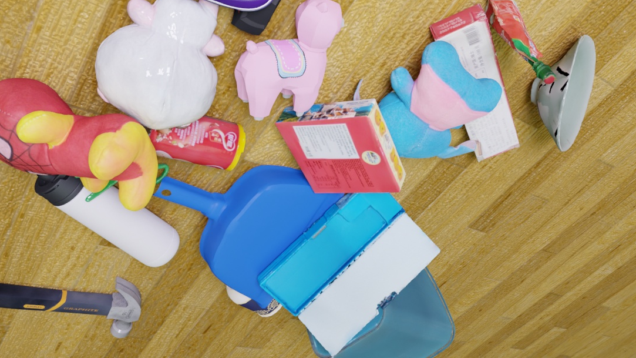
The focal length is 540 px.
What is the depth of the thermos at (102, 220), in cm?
76.9
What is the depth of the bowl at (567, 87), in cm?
82.1
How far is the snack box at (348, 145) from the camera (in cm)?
75.4
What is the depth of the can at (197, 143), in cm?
71.4
